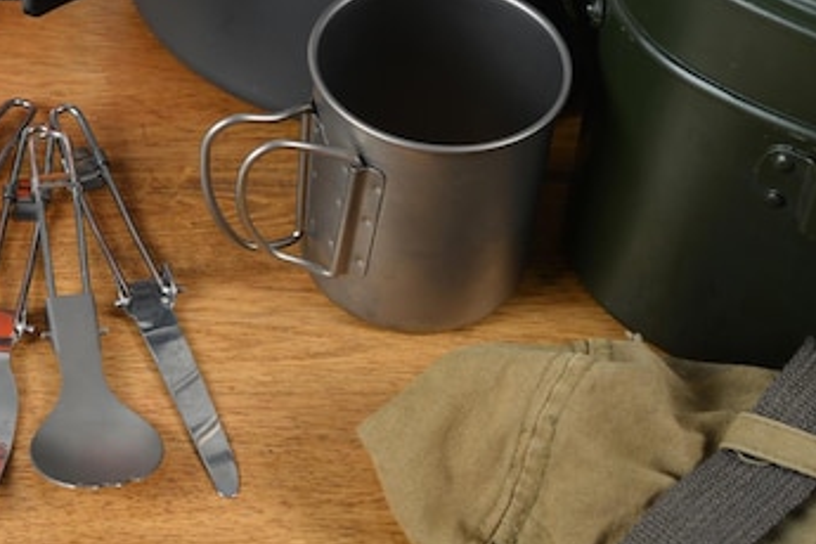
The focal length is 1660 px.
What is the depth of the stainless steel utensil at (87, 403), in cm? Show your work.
Edges: (42, 131), (147, 477)
Real span ≈ 13.7 cm
Span in the image = √((147 - 42)² + (477 - 131)²) = 362 px
Depth = focal length × real span / span in the image = 1660 × 13.7 / 362 = 62.8 cm
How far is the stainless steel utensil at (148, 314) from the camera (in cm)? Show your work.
Edges: (49, 110), (238, 493)
Real span ≈ 17.1 cm
Span in the image = √((238 - 49)² + (493 - 110)²) = 427 px
Depth = focal length × real span / span in the image = 1660 × 17.1 / 427 = 66.5 cm
